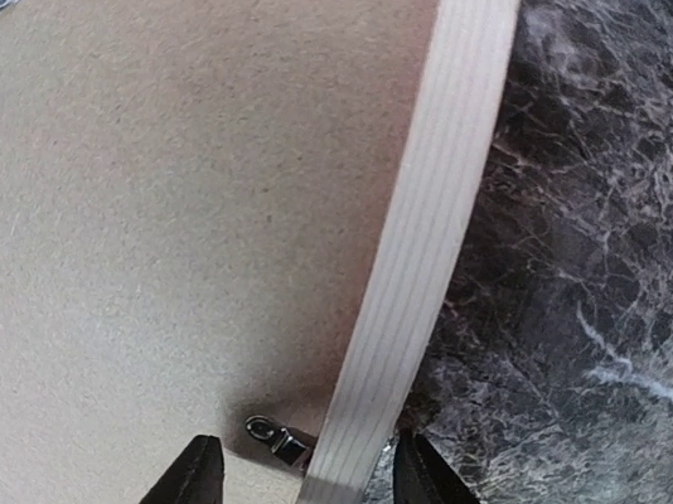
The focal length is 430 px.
Estimate how much forward motion is left before the fingertips draw even with the small metal clip seen at x=289, y=444. Approximately 0.7 cm
What's the left-right separation from the fingertips to the small metal clip seen at x=289, y=444? 0.5 cm to the left
